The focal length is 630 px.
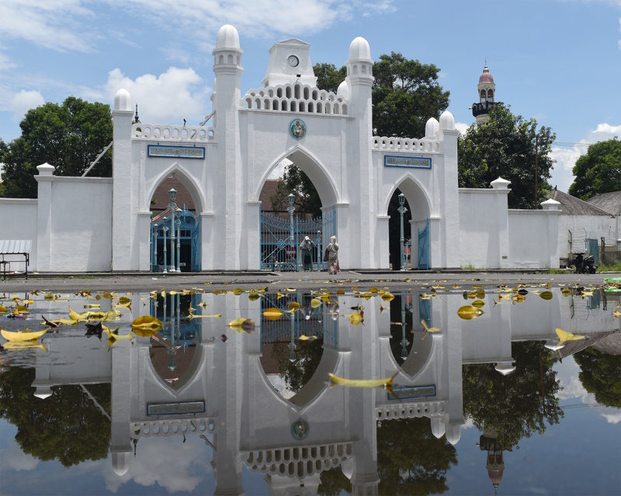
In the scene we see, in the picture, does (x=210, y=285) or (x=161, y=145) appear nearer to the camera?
(x=210, y=285)

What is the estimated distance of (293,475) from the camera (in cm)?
149

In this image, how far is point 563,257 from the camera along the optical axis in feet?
103

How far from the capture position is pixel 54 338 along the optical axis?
4375 mm

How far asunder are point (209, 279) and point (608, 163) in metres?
51.0

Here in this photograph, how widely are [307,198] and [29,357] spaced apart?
3219 centimetres

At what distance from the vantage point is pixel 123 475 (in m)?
1.48

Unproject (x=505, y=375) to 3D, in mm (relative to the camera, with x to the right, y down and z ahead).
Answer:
(881, 576, 2828)

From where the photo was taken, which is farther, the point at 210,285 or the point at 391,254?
the point at 391,254

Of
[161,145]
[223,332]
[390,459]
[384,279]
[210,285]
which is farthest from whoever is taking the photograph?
[161,145]

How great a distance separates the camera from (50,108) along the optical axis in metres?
41.7

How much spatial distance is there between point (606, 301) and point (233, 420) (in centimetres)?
730

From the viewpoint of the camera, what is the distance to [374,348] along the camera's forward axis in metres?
3.79

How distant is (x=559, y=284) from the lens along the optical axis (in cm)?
1318

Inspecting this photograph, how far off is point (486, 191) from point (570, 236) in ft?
25.7

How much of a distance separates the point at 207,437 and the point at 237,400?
0.52 m

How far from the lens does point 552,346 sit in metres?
3.84

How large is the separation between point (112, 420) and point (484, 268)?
26.4 meters

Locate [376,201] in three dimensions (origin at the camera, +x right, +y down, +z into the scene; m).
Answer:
(2.67, -1.91, 25.48)

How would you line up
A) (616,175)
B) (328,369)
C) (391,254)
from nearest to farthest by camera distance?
(328,369)
(391,254)
(616,175)

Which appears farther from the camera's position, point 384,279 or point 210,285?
point 384,279

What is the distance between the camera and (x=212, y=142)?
2358cm

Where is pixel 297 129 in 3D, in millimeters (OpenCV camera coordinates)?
(-505, -4672, 24734)
